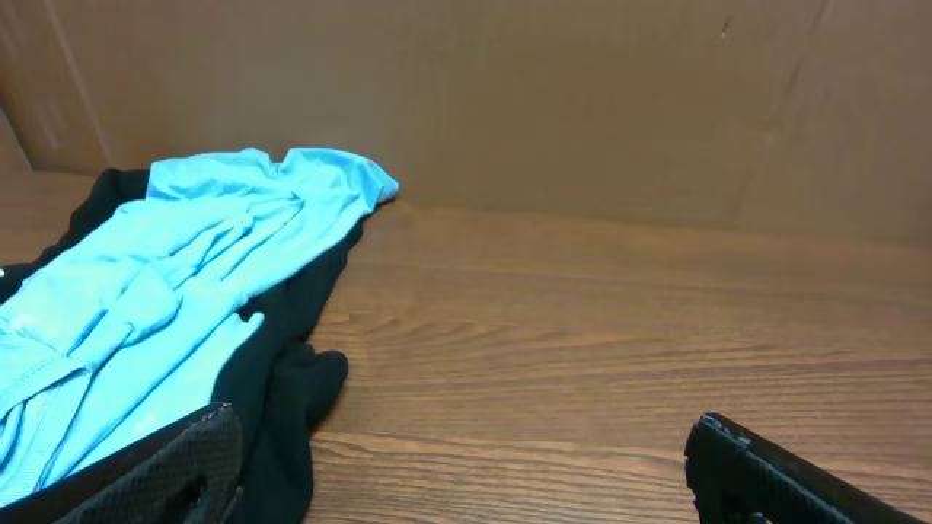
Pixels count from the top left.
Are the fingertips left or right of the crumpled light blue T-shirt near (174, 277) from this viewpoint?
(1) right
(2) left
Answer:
1
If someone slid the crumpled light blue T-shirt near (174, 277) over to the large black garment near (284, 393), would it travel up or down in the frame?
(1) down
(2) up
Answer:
1
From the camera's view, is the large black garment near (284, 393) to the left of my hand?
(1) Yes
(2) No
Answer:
1
